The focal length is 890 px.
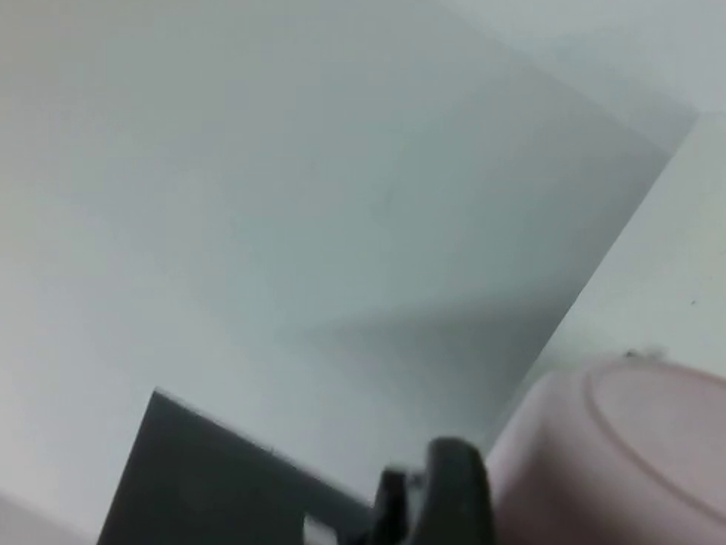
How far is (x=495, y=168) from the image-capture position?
110.3 centimetres

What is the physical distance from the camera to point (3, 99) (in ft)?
3.54

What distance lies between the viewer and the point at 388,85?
1.05 meters

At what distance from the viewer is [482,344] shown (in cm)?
120.7

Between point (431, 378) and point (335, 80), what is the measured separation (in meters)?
0.43

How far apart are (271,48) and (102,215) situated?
1.016ft

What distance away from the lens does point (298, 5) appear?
1.01 meters

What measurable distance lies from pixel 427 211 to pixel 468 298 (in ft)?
0.45

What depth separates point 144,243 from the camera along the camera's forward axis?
1150 mm

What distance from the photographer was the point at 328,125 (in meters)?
1.07

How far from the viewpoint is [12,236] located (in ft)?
3.79

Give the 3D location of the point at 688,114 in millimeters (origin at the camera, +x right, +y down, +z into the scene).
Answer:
(373, -182, 1036)

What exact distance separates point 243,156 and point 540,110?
0.36 m

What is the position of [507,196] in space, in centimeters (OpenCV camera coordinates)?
(18.1, -9.6, 112.0)

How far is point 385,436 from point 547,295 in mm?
306

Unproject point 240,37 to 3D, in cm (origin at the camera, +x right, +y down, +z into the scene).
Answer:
(-14.1, -27.2, 103.3)

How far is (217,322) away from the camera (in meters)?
1.20

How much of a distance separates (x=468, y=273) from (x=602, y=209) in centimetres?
18.6
